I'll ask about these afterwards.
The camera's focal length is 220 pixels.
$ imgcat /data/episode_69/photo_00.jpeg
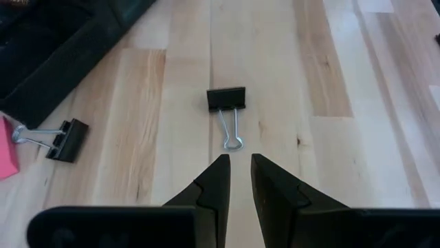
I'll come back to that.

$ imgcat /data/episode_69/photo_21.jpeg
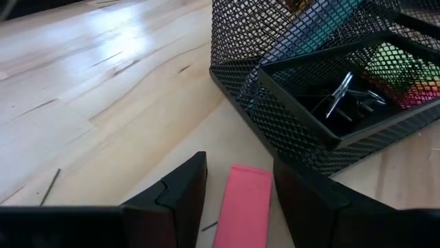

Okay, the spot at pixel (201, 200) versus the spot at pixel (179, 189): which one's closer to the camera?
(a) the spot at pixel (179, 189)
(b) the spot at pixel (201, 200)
(a)
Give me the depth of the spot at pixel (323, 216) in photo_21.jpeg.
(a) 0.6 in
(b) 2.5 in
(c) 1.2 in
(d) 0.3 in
(b)
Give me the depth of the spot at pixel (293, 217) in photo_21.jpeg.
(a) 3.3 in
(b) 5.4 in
(a)
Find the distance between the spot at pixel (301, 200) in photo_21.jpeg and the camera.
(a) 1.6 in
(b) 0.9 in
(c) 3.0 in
(c)
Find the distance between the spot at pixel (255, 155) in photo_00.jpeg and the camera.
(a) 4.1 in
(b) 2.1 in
(a)
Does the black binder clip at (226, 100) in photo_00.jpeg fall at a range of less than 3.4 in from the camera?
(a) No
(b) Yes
(a)
